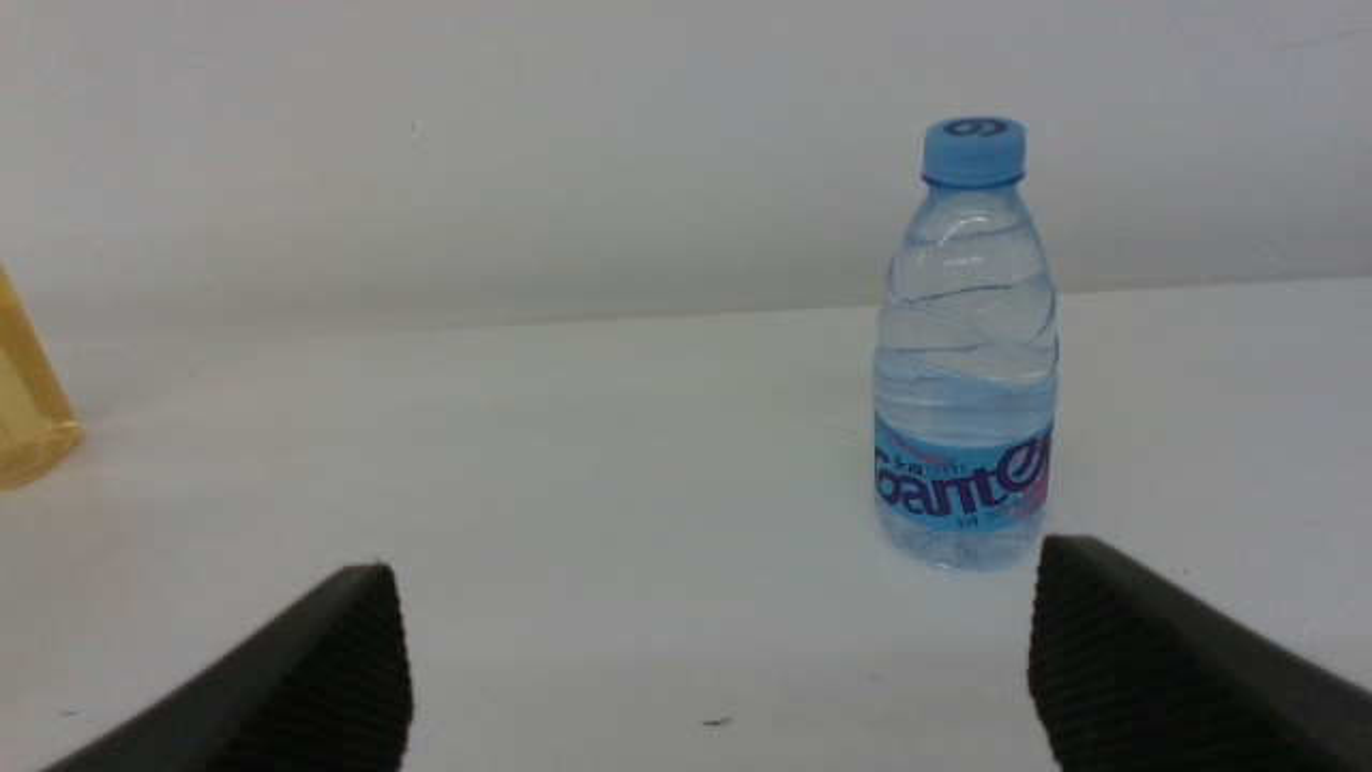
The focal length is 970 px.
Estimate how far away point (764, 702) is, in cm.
33.3
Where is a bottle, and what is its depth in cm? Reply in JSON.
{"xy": [965, 363], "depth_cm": 32.7}
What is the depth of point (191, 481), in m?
0.480
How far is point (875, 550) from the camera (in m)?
0.399
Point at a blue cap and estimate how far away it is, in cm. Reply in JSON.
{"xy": [974, 146], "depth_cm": 30.4}
